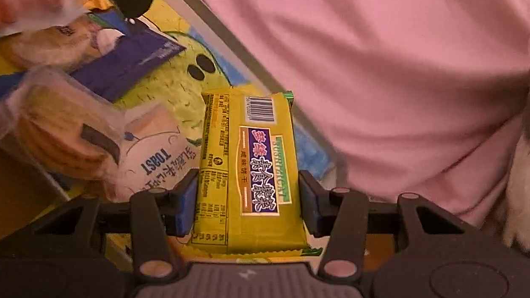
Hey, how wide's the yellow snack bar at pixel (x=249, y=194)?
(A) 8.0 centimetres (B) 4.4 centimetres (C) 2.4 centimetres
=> B
